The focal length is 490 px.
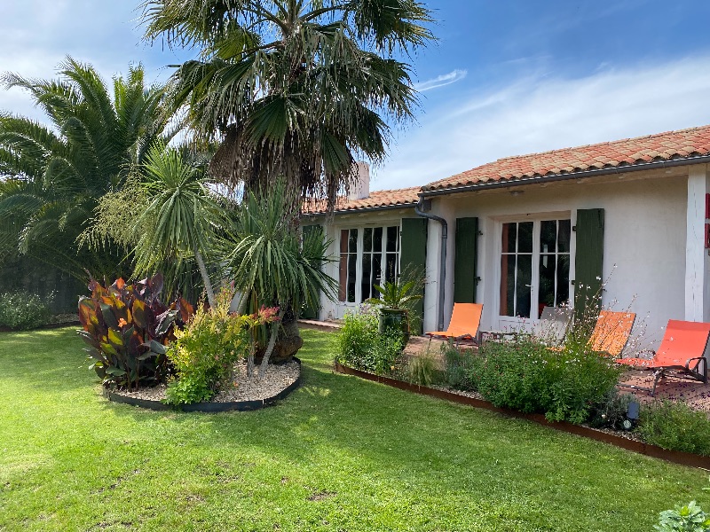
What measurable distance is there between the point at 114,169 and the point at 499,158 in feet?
30.0

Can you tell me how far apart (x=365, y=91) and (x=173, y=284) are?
4.25 metres

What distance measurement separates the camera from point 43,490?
331 cm

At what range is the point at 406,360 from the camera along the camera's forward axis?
22.1 ft

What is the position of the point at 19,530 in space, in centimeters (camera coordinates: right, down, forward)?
(-195, 154, 284)

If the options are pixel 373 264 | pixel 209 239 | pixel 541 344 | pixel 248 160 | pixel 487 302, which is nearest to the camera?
pixel 541 344

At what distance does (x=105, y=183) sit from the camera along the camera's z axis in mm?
11555

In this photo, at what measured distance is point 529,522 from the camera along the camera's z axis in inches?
119

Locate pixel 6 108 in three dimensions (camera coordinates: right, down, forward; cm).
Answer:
(-801, -362, 1124)

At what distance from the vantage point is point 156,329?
5949mm

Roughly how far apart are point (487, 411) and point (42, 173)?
11.3m

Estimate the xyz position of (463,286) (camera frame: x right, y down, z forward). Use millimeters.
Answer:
(2221, 426, 9992)

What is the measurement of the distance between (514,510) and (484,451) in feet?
3.41

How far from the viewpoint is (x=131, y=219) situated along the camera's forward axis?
7.67 m

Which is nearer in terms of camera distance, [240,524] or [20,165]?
[240,524]

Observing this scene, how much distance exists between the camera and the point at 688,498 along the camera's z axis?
11.1 feet

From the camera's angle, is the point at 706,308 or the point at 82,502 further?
the point at 706,308

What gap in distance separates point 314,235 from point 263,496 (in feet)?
12.5

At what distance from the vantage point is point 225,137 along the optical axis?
7.79 metres

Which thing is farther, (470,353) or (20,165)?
(20,165)

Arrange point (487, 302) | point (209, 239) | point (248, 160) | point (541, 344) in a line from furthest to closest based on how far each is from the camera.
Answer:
point (487, 302), point (248, 160), point (209, 239), point (541, 344)

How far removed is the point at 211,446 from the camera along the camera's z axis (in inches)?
166

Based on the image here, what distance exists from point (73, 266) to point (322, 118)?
381 inches
